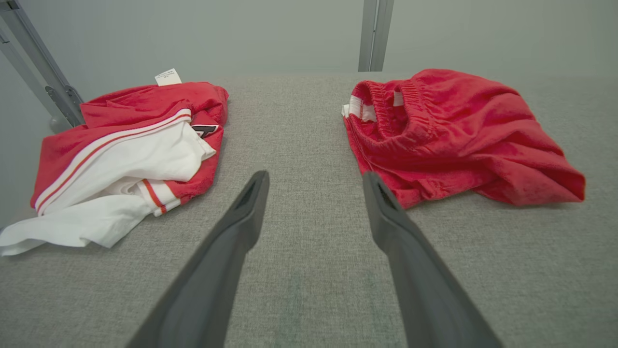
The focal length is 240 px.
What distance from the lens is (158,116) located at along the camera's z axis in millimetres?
234

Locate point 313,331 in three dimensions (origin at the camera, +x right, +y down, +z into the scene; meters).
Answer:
(0.003, 0.093, 0.130)

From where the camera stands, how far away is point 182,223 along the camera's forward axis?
0.585 feet

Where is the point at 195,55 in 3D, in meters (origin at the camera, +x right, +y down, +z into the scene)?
(-0.335, -0.324, 0.687)

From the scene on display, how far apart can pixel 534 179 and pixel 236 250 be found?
19.8 cm

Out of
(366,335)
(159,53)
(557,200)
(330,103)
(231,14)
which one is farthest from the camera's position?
(159,53)

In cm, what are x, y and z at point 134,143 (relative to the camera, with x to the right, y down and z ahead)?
(-14.9, -1.9, 19.9)

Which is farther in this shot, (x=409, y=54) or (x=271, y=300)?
(x=409, y=54)

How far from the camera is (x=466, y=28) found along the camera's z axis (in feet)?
1.988

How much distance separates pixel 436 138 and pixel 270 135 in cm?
15.7

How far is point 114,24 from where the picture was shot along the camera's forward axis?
636 mm

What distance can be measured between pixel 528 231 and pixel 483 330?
16.2 cm

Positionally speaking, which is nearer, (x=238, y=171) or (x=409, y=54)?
(x=238, y=171)

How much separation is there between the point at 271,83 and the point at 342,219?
265mm

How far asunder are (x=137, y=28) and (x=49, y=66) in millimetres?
369

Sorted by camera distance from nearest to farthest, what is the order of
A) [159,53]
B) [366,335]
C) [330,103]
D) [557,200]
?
[366,335], [557,200], [330,103], [159,53]

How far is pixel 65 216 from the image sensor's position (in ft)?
0.551

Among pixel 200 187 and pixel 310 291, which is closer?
pixel 310 291

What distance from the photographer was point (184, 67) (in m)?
0.710

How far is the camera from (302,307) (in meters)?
0.137

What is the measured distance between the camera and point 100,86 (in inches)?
30.07

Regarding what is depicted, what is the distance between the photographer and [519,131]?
169 millimetres

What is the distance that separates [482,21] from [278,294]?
0.794 m
